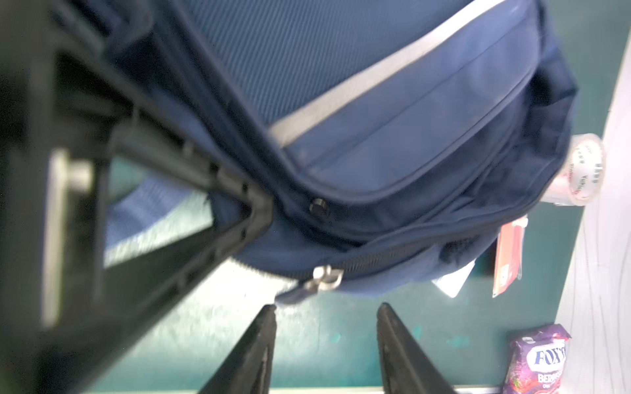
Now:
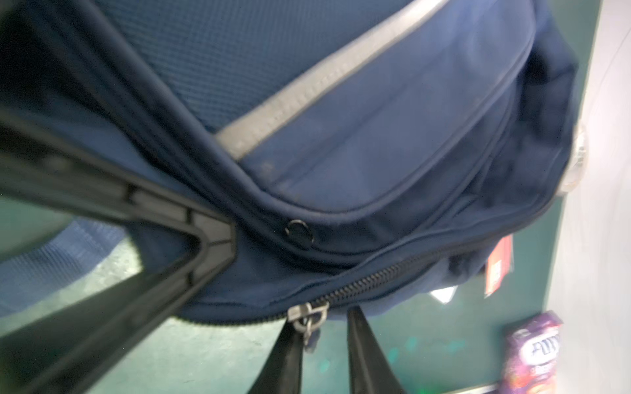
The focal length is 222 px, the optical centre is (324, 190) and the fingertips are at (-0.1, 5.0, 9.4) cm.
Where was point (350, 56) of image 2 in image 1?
[372, 75]
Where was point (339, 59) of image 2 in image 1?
[363, 77]
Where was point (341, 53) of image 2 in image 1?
[366, 72]
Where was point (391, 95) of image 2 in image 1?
[403, 107]
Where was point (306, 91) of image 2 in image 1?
[336, 99]
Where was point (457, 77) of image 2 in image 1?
[460, 97]
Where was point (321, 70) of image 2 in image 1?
[349, 84]
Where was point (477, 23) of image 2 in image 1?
[483, 52]
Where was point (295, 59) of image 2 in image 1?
[330, 75]
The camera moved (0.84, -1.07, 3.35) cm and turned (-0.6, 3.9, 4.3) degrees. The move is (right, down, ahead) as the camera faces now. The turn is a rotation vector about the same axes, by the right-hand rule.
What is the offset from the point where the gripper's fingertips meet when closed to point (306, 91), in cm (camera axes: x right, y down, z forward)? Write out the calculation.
In image 1: (336, 99)
Lens distortion: small
Without the rotation = (336, 99) rotated by (0.6, -3.9, -4.3) degrees = (314, 96)
Parallax in x = 314 − 306 = 8 px, too small to triangulate
Depth by eye ≈ 8.4 cm
Right of the camera ≈ -0.7 cm
Down from the camera ≈ -3.5 cm
Offset = (right, down, depth) − fingertips = (-0.7, -3.5, 8.4) − (-0.1, 5.0, 9.4) = (-0.6, -8.5, -1.0) cm
Would closing now pinch that exact spot? no
